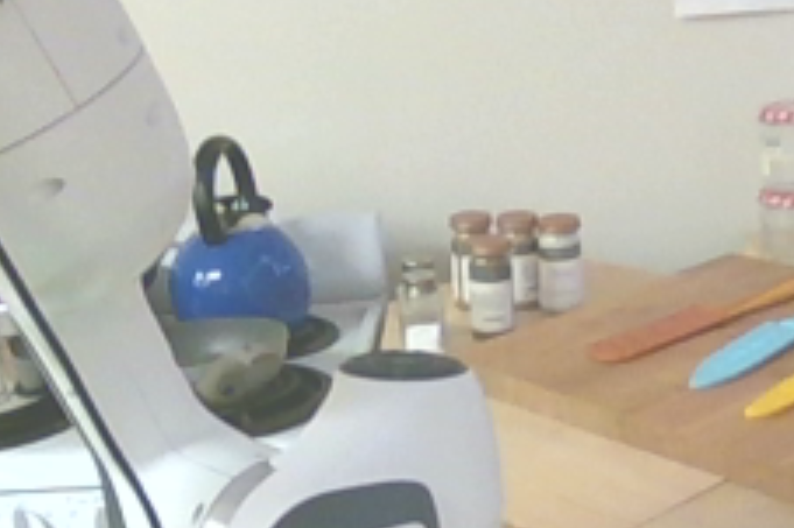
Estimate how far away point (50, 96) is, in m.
0.51
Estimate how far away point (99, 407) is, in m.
0.69
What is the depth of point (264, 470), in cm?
67.9
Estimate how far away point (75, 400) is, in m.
0.69
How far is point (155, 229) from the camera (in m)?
0.56
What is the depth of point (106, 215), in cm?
53.7
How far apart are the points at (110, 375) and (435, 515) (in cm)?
17.7
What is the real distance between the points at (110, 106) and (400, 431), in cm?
23.2
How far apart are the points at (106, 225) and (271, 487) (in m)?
0.17
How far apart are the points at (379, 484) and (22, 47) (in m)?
0.27
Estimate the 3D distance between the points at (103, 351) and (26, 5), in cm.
21.3
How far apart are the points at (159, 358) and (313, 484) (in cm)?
11.4
